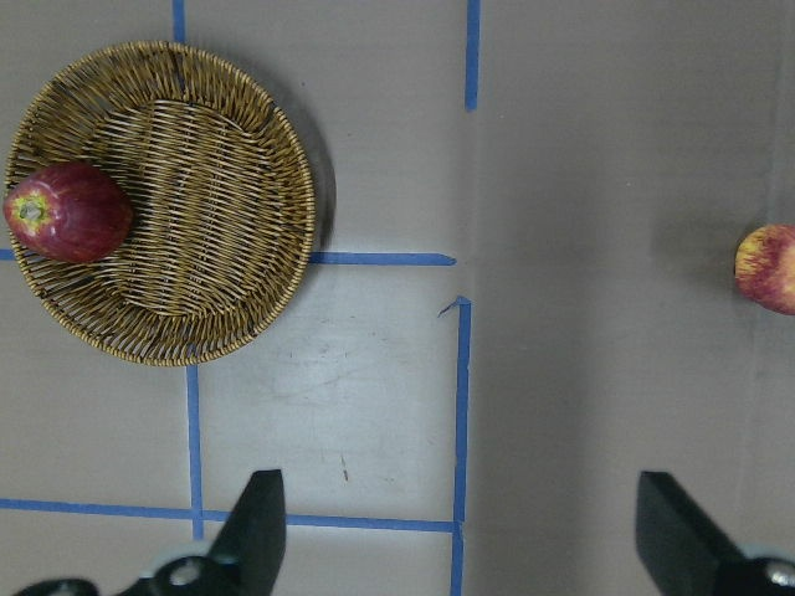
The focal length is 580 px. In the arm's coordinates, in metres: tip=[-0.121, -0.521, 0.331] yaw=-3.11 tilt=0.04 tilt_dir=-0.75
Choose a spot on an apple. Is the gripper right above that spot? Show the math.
Apple: pixel (67, 211)
Going straight down, the gripper lands at: (441, 273)
Error right in the image ≈ -0.268 m
Error up in the image ≈ 0.058 m
Image right, in the arm's axes = (cos(yaw), sin(yaw)) = (cos(-3.11), sin(-3.11)) = (-1.000, -0.032)
Image up, in the arm's axes = (-sin(yaw), cos(yaw)) = (0.032, -1.000)
Move = error right · image right + error up · image up = -0.268 · (-1.000, -0.032) + 0.058 · (0.032, -1.000) = (0.270, -0.049) m
Goal = tip + move = (-0.121, -0.521) + (0.270, -0.049) = (0.149, -0.570) m
Length of the move = √(0.270² + (-0.049)²) = 0.274 m
Lined up (within 0.02 m)? 0.274 ≥ 0.02, so no
